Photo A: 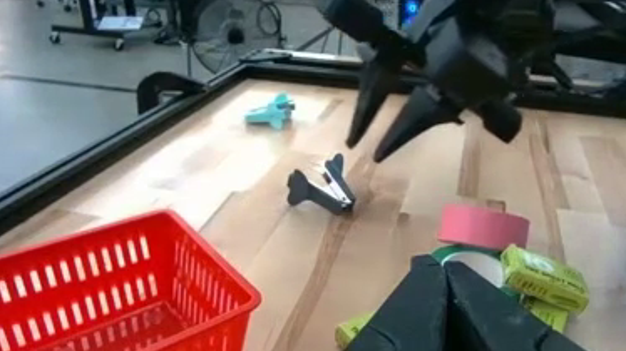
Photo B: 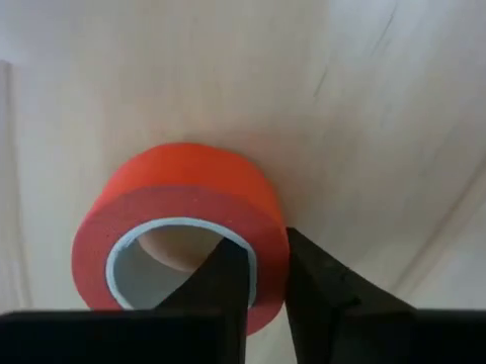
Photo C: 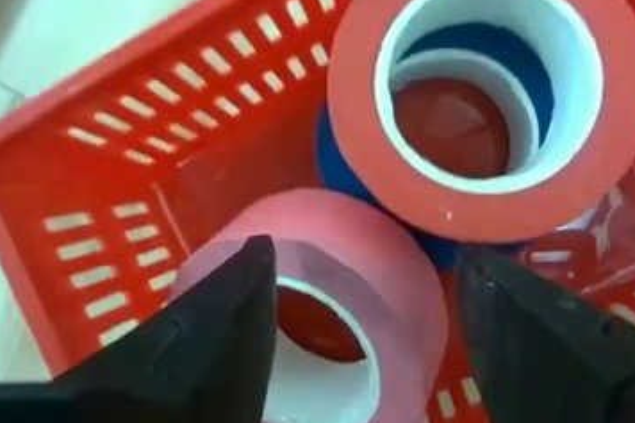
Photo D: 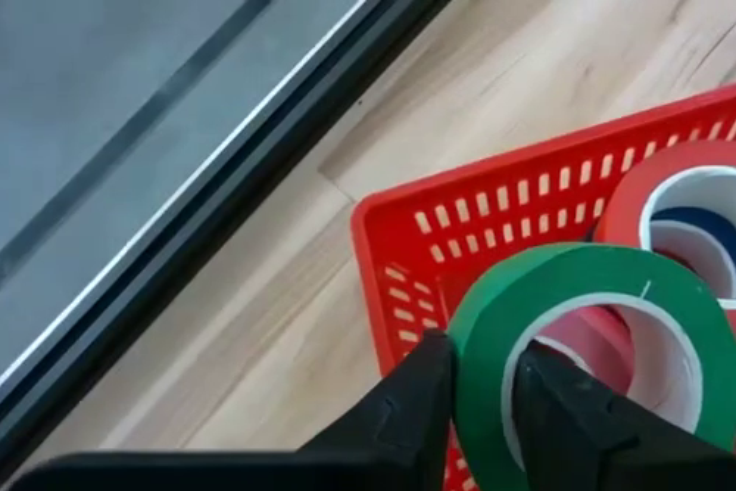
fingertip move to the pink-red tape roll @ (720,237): 0.086 m to the right, 0.011 m up and 0.058 m forward.
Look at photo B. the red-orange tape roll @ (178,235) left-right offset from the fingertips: 0.028 m to the left.
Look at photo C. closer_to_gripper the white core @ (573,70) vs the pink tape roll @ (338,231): The pink tape roll.
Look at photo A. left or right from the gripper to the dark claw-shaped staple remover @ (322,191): Left.
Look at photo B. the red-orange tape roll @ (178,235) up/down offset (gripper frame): 0.003 m up.
